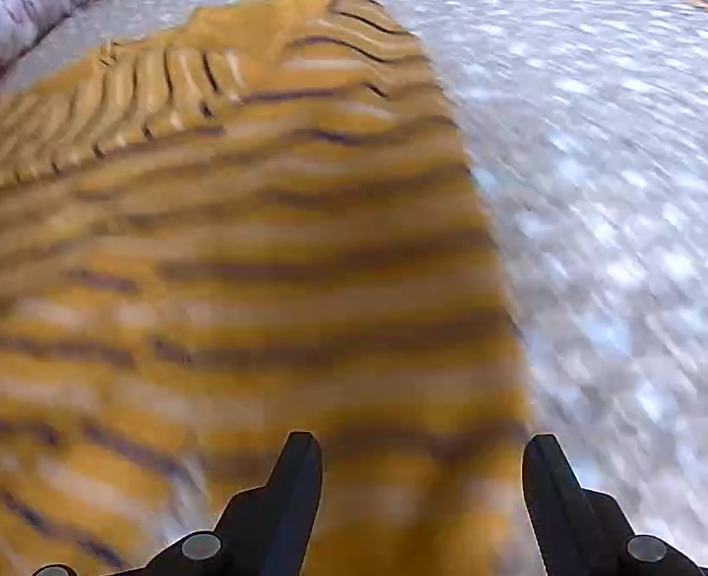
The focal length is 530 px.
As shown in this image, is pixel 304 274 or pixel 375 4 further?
pixel 375 4

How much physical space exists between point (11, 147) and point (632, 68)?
1.710ft

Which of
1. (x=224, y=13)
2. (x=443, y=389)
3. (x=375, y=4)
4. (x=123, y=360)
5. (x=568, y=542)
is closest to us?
(x=568, y=542)

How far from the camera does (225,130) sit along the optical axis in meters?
0.313

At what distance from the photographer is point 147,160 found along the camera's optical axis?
31.7 cm

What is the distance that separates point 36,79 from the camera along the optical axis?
0.556 metres

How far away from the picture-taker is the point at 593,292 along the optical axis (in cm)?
19.5

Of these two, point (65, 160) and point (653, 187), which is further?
point (65, 160)

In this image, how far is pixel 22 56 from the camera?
0.698 m

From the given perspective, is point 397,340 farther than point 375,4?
No

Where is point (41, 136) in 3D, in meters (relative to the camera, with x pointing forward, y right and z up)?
(0.413, -0.293, 0.140)

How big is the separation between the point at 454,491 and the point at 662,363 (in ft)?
0.304

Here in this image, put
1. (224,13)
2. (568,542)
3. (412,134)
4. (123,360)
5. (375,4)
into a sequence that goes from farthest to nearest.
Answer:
(224,13) → (375,4) → (412,134) → (123,360) → (568,542)

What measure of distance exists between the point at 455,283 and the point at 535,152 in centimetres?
9.9

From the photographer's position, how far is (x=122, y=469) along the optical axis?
182mm

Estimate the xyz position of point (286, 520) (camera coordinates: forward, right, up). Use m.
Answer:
(0.086, -0.013, -0.040)

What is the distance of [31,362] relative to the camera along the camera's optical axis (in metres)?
0.219

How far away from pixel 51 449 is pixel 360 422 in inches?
5.47

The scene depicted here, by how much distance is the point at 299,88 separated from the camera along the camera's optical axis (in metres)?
0.293

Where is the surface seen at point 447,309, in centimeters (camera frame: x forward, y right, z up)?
(19.5, 3.5, -0.8)

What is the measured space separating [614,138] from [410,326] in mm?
157

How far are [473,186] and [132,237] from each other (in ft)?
0.572

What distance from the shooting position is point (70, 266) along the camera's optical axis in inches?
10.54
